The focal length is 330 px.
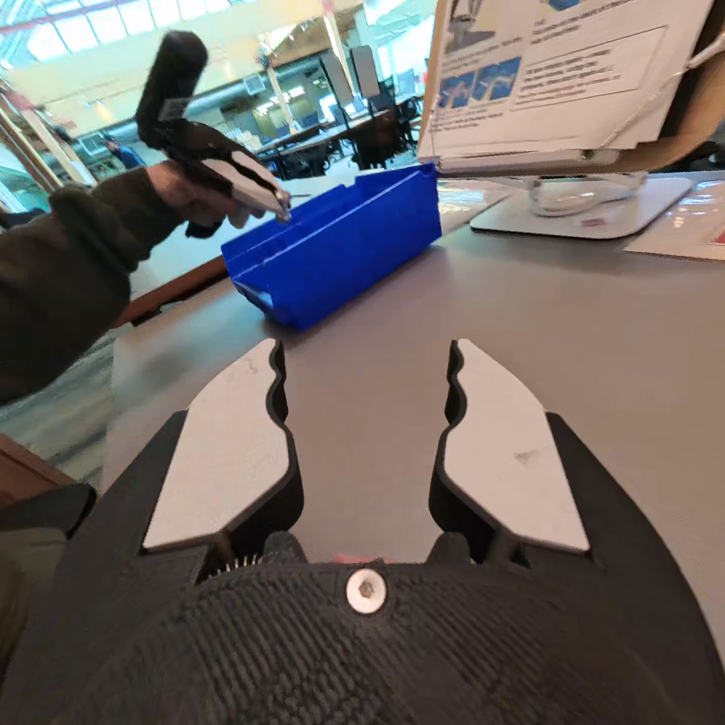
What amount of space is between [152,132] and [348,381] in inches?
13.34

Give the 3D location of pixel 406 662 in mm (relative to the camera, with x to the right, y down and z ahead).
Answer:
(6, 39, 43)

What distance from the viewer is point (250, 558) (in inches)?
2.72

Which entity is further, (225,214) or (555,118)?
(225,214)

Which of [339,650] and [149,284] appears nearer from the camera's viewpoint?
[339,650]

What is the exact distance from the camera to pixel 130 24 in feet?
15.735

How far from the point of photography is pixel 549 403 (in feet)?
0.759

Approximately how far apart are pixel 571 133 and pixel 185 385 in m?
0.498

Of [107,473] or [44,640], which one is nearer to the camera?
[44,640]

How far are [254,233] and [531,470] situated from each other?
0.564m

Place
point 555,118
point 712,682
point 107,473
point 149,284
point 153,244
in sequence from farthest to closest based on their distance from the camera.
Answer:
point 149,284 → point 153,244 → point 107,473 → point 555,118 → point 712,682

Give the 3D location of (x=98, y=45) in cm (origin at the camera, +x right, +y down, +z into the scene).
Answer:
(-382.7, -459.3, 482.1)

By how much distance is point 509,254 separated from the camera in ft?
1.340

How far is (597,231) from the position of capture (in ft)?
1.225

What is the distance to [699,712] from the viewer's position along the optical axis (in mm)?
42

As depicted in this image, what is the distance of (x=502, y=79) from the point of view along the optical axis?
0.357m

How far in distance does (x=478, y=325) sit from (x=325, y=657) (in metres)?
0.314

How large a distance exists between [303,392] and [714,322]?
13.18 inches

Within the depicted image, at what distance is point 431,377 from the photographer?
29.0 cm

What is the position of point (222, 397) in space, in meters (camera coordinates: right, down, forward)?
(-0.040, 0.010, 0.094)

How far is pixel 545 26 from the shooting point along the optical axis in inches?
12.36

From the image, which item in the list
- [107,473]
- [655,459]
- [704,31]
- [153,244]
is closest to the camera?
[655,459]

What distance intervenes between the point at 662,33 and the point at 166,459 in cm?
41.7
